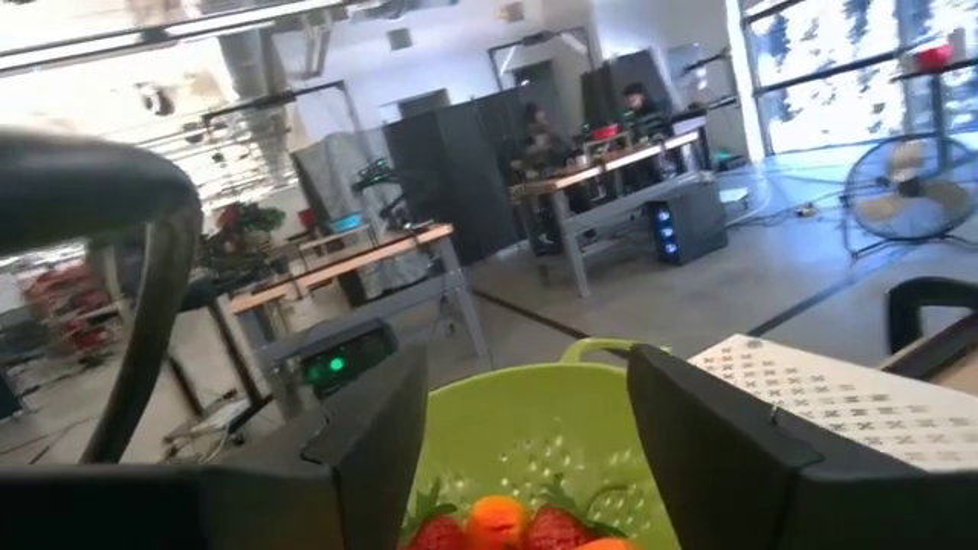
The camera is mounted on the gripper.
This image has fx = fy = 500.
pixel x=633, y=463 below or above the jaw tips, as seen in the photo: below
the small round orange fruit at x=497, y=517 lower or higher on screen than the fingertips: lower
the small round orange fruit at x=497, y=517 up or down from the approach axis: down
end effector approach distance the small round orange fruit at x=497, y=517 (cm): 5
